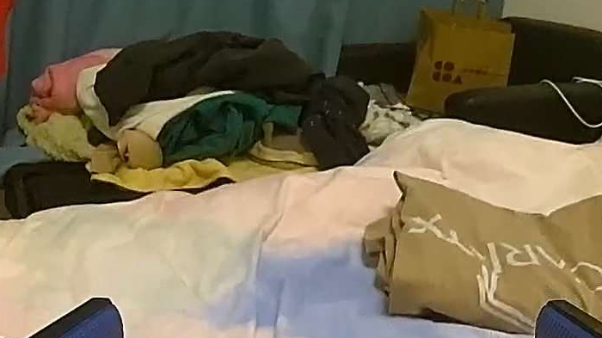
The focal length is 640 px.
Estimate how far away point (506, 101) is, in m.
1.441
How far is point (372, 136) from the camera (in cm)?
154.9
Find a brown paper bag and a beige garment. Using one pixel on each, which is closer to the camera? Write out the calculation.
Brown paper bag: pixel (461, 51), depth ≈ 184.0 cm
Beige garment: pixel (456, 256), depth ≈ 57.2 cm
Depths: 57.2 < 184.0
Closer: beige garment
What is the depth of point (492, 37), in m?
1.835
